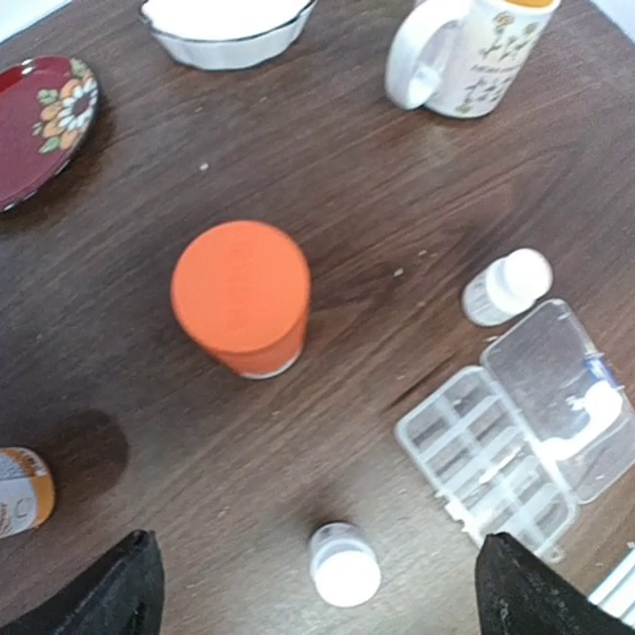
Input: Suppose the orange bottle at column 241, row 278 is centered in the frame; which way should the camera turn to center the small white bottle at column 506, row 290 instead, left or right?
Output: Right.
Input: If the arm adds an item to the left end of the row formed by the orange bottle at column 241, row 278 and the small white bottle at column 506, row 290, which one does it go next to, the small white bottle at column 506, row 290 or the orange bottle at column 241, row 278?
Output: The orange bottle.
